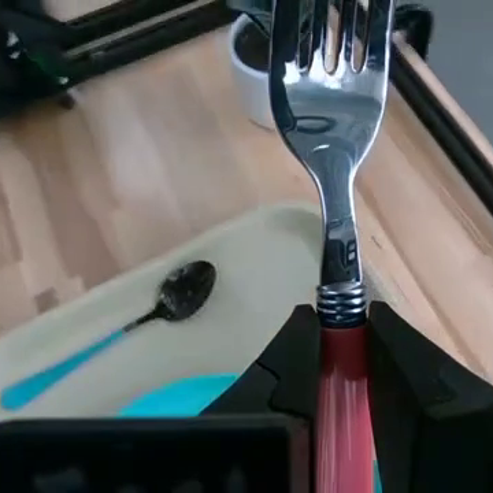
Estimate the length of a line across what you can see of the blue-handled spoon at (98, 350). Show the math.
True size ≈ 20.2 cm
Endpoints: (15, 410), (215, 269)
Apparent size = sqrt((215 - 15)^2 + (410 - 269)^2) = 245 px
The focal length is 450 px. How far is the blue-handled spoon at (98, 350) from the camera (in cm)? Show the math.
Distance from the camera = focal length * true size / apparent size = 450 * 20.2 / 245 = 37.1 cm
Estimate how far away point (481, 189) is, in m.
0.418
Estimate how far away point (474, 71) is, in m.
1.590
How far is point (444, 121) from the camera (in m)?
0.446
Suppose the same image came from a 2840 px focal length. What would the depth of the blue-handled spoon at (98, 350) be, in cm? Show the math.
Distance from the camera = focal length * true size / apparent size = 2840 * 20.2 / 245 = 234.2 cm
